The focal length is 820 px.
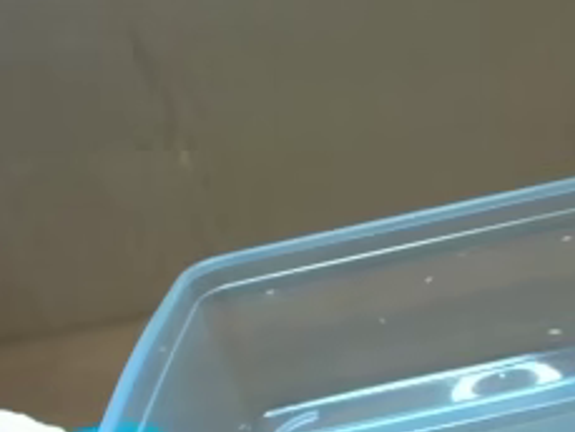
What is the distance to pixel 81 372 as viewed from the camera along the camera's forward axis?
61.2 cm

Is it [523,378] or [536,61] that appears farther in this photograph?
[536,61]

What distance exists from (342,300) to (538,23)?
25.4cm

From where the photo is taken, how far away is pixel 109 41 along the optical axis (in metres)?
0.60

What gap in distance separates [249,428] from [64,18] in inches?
12.21

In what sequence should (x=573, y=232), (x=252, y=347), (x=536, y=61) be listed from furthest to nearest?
1. (x=536, y=61)
2. (x=252, y=347)
3. (x=573, y=232)

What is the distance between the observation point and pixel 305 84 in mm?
592

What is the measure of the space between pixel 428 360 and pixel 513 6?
0.844 ft

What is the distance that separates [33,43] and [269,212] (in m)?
0.20

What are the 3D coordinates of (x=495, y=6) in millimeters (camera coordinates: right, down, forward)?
(144, -144, 554)

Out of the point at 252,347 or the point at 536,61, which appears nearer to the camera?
the point at 252,347

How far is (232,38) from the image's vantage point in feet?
1.93

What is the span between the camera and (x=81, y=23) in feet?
1.96

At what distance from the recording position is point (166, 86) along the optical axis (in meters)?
0.61

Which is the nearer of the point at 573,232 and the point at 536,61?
the point at 573,232

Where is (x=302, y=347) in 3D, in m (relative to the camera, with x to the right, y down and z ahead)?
(0.010, 0.074, 0.459)

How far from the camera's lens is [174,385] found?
385 millimetres

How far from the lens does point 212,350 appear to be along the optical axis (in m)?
0.44

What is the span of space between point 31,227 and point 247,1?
0.788 ft

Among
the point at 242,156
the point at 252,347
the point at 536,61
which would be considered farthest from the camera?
the point at 242,156

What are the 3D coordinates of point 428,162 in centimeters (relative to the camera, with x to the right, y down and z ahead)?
(10.6, -4.0, 60.2)

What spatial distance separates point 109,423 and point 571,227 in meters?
0.25

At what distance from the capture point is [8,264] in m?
0.68
